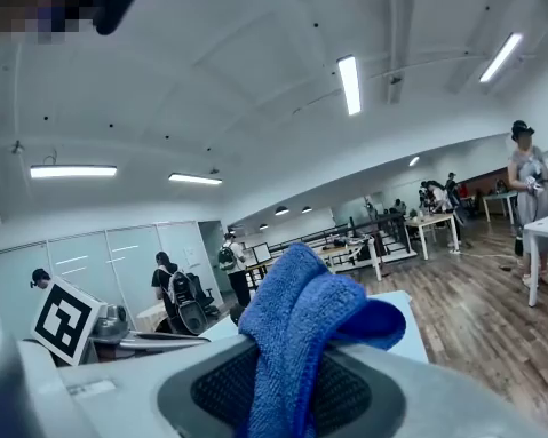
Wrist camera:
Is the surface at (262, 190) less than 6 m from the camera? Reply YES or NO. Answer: YES
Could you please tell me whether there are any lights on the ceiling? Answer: Yes, there are.
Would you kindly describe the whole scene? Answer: A blue cloth hangs over a grey and black object in the foreground of a large, bright room. Several people are standing around tables further back, some of them wearing hats or backpacks. The room has a white ceiling with long lights, a wood-look floor and glass panels along the left side.
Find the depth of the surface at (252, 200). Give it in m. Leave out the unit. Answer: 4.58
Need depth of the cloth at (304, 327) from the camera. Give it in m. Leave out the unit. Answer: 0.08
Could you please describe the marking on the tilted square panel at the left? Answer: A black and white blocky marker pattern
